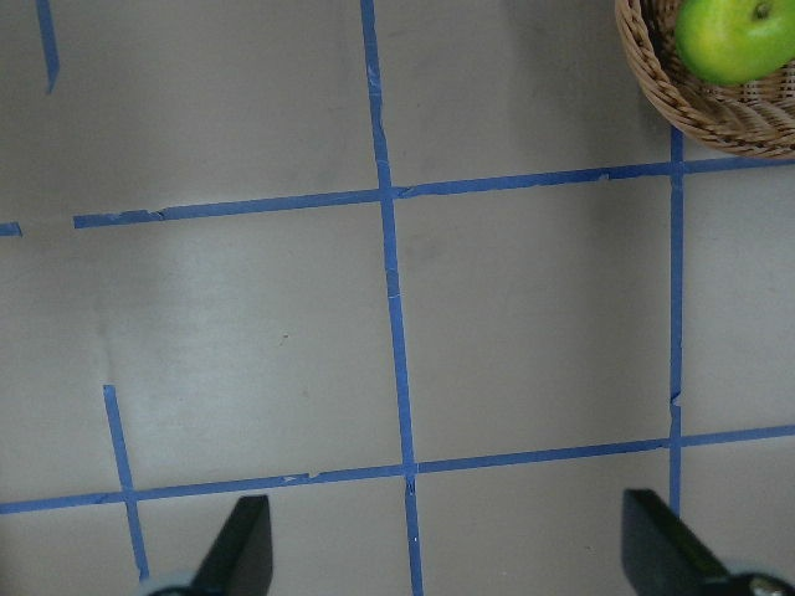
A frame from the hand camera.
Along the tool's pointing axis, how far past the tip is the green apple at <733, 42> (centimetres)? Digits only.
23.7
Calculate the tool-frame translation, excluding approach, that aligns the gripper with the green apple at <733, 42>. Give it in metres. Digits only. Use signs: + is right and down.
0.204, -0.199
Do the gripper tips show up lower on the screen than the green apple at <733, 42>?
yes
